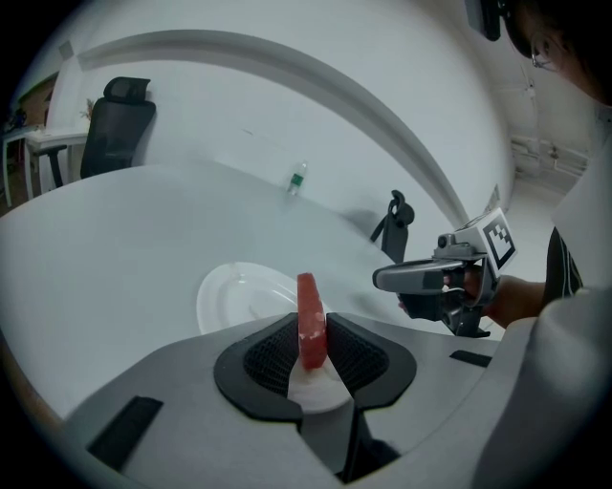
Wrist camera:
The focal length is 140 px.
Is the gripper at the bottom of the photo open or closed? The gripper is partly closed, with its jaws around a reddish object.
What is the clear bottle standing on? The bottle is standing on the white table.
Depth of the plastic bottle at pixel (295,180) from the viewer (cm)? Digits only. 80.4
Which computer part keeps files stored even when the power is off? The storage drive, such as an SSD.
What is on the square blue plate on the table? The plate is white and rounded, not square and blue.
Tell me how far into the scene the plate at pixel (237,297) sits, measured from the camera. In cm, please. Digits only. 13.3
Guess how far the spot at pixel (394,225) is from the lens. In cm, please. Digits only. 73.3
